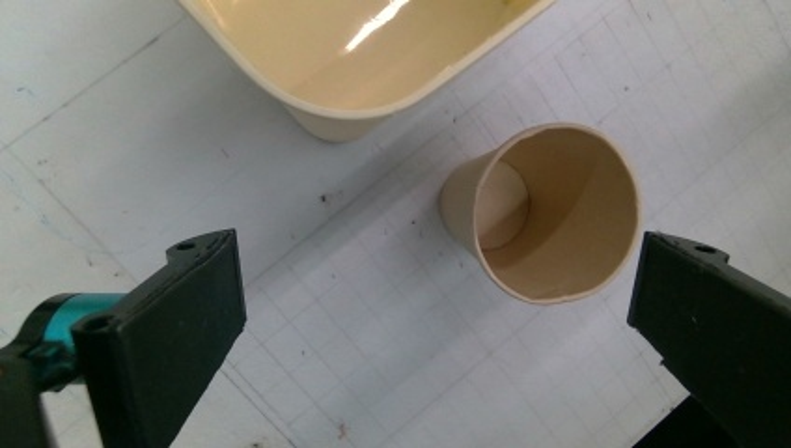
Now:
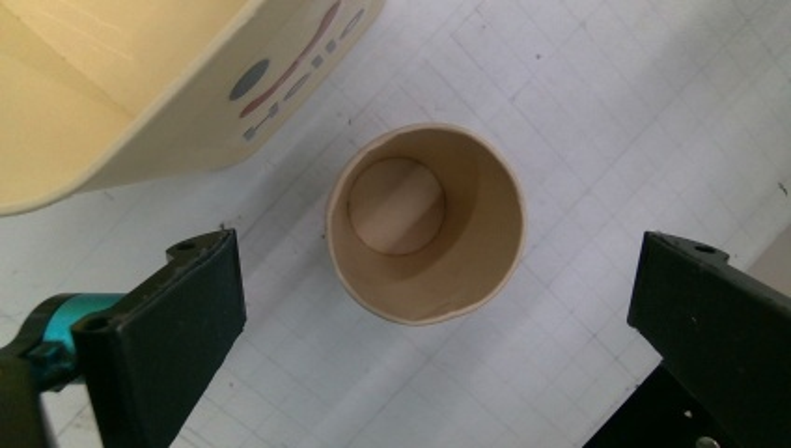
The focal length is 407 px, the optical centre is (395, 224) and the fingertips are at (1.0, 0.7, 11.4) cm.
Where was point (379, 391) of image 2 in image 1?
[439, 378]
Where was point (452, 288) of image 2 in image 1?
[555, 278]
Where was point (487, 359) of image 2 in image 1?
[542, 362]
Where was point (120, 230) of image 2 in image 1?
[228, 187]
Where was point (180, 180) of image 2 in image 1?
[292, 148]
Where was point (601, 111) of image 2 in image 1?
[674, 145]
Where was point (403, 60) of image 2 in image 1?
[511, 72]
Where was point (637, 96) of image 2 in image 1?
[706, 137]
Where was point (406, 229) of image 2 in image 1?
[491, 226]
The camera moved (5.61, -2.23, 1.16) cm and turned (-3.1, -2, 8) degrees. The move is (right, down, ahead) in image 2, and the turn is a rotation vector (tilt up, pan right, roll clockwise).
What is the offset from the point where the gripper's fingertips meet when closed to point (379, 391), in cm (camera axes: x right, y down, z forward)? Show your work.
Same point in image 1: (439, 378)
Lens distortion: small
Corrected for the turn = (439, 378) rotated by (3.1, 2, -8) degrees = (472, 346)
Parallax in x = 472 - 379 = 93 px
Pixels from centre = 472 - 395 = 77 px
Depth = (focal length * move right - pixels from centre * move ahead) / parallax = (407 * 5.61 - 77 * 1.16) / 93 = (2283.27 - 89.32) / 93 = 2193.95 / 93 = 23.6 cm
Right of the camera = (x - centre x) * depth / focal length = (379 - 395) * 23.6 / 407 = -0.9 cm
Down from the camera = (y - centre y) * depth / focal length = (391 - 224) * 23.6 / 407 = 9.7 cm
Offset = (right, down, depth) - fingertips = (-0.9, 9.7, 23.6) - (1.0, 0.7, 11.4) = (-1.9, 9.0, 12.2) cm
If I closed now, would that point be between the fingertips? no
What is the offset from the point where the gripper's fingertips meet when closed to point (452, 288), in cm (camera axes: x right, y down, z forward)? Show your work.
Same point in image 1: (555, 278)
Lens distortion: small
Corrected for the turn = (555, 278) rotated by (3.1, 2, -8) degrees = (575, 232)
Parallax in x = 575 - 452 = 123 px
Pixels from centre = 575 - 395 = 180 px
Depth = (focal length * move right - pixels from centre * move ahead) / parallax = (407 * 5.61 - 180 * 1.16) / 123 = (2283.27 - 208.8) / 123 = 2074.47 / 123 = 16.9 cm
Right of the camera = (x - centre x) * depth / focal length = (452 - 395) * 16.9 / 407 = 2.4 cm
Down from the camera = (y - centre y) * depth / focal length = (288 - 224) * 16.9 / 407 = 2.7 cm
Offset = (right, down, depth) - fingertips = (2.4, 2.7, 16.9) - (1.0, 0.7, 11.4) = (1.4, 2.0, 5.5) cm
If I closed now, would that point be between the fingertips? no
